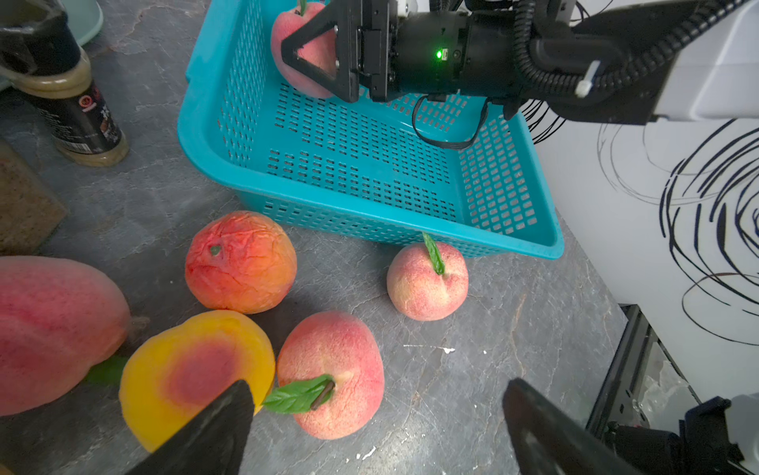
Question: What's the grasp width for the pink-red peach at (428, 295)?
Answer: Maybe 7.6 centimetres.

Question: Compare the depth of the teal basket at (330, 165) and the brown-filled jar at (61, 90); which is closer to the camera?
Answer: The closer one is the brown-filled jar.

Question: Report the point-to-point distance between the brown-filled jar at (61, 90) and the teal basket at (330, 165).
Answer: Estimated: 20.5 centimetres.

